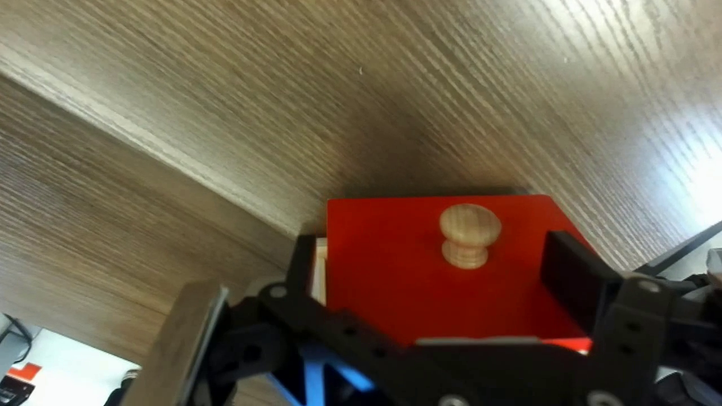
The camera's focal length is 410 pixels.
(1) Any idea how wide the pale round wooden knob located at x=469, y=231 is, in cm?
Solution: roughly 2.2cm
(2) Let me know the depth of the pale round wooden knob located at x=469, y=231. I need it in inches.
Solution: Looks like 6.5in.
